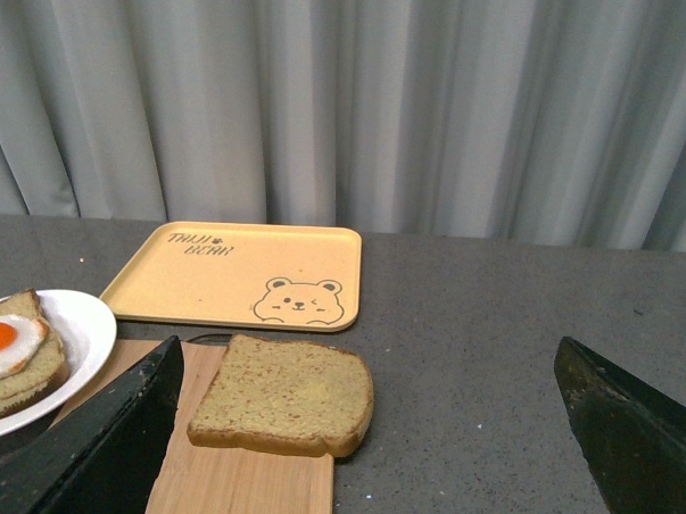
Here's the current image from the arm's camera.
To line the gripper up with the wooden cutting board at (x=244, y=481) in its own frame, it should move 0.068 meters left and 0.254 meters down.
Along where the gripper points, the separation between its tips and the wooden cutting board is 0.129 meters.
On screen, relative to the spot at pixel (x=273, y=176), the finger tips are lower.
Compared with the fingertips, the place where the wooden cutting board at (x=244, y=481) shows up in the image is lower.
